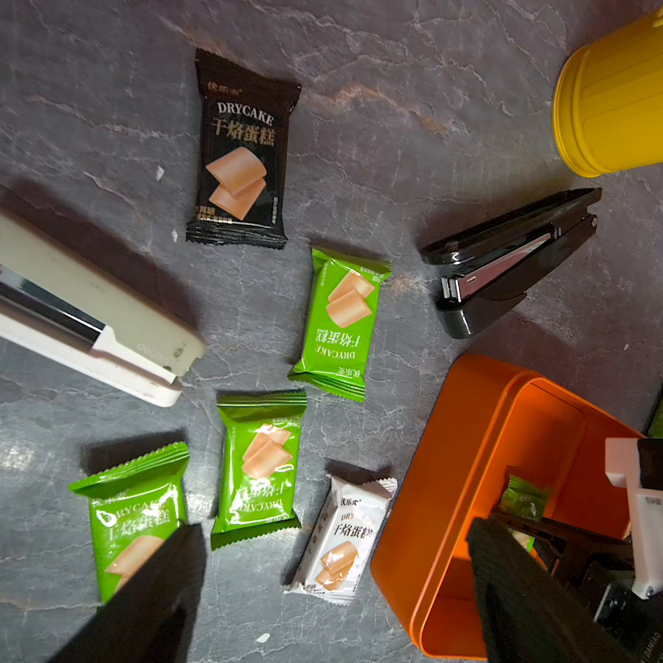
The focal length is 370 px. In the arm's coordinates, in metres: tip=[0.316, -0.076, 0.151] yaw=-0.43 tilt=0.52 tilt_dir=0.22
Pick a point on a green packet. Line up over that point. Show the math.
Green packet: at (262, 417)
Spot straight below the gripper: (241, 383)
Error right in the image ≈ 0.009 m
Error up in the image ≈ -0.017 m
Image right, in the arm's axes = (cos(yaw), sin(yaw)) = (cos(-0.43), sin(-0.43)) = (0.909, -0.417)
Image up, in the arm's axes = (-sin(yaw), cos(yaw)) = (0.417, 0.909)
Move = error right × image right + error up × image up = 0.009 × (0.909, -0.417) + (-0.017) × (0.417, 0.909) = (0.001, -0.019) m
Goal = tip + move = (0.316, -0.076) + (0.001, -0.019) = (0.317, -0.095) m
Length of the move = √(0.001² + (-0.019)²) = 0.019 m
Lined up before moving (within 0.02 m)? 0.019 < 0.02, so yes
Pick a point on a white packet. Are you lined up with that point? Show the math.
White packet: at (351, 519)
Spot straight below the gripper: (241, 383)
Error right in the image ≈ 0.065 m
Error up in the image ≈ -0.092 m
Image right, in the arm's axes = (cos(yaw), sin(yaw)) = (cos(-0.43), sin(-0.43)) = (0.909, -0.417)
Image up, in the arm's axes = (-sin(yaw), cos(yaw)) = (0.417, 0.909)
Move = error right × image right + error up × image up = 0.065 × (0.909, -0.417) + (-0.092) × (0.417, 0.909) = (0.021, -0.111) m
Goal = tip + move = (0.316, -0.076) + (0.021, -0.111) = (0.337, -0.187) m
Length of the move = √(0.021² + (-0.111)²) = 0.113 m
Lined up (within 0.02 m)? 0.113 ≥ 0.02, so no
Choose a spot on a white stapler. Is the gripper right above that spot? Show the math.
White stapler: at (30, 293)
Spot straight below the gripper: (241, 383)
Error right in the image ≈ -0.088 m
Error up in the image ≈ 0.055 m
Image right, in the arm's axes = (cos(yaw), sin(yaw)) = (cos(-0.43), sin(-0.43)) = (0.909, -0.417)
Image up, in the arm's axes = (-sin(yaw), cos(yaw)) = (0.417, 0.909)
Move = error right × image right + error up × image up = -0.088 × (0.909, -0.417) + 0.055 × (0.417, 0.909) = (-0.057, 0.087) m
Goal = tip + move = (0.316, -0.076) + (-0.057, 0.087) = (0.259, 0.011) m
Length of the move = √((-0.057)² + 0.087²) = 0.104 m
Lined up (within 0.02 m)? 0.104 ≥ 0.02, so no
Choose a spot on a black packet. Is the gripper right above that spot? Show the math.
Black packet: at (248, 102)
Spot straight below the gripper: (241, 383)
Error right in the image ≈ 0.007 m
Error up in the image ≈ 0.141 m
Image right, in the arm's axes = (cos(yaw), sin(yaw)) = (cos(-0.43), sin(-0.43)) = (0.909, -0.417)
Image up, in the arm's axes = (-sin(yaw), cos(yaw)) = (0.417, 0.909)
Move = error right × image right + error up × image up = 0.007 × (0.909, -0.417) + 0.141 × (0.417, 0.909) = (0.065, 0.125) m
Goal = tip + move = (0.316, -0.076) + (0.065, 0.125) = (0.381, 0.049) m
Length of the move = √(0.065² + 0.125²) = 0.141 m
Lined up (within 0.02 m)? 0.141 ≥ 0.02, so no
